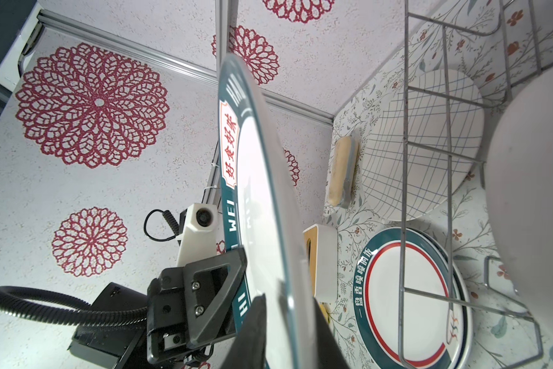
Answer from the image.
how far is the grid-lined plate at 381,161 in front of gripper along the direction its pointing
[millimeters] Leave out the unit.
=> 371
Compute the distance between the fingertips and the rack at 521,315. [millimeters] Leave out the unit.
=> 269
How much lateral travel brings the tool tip in line with the grid-lined plate at 381,161, in millimeters? Leave out the unit. Positive means right.
=> +213
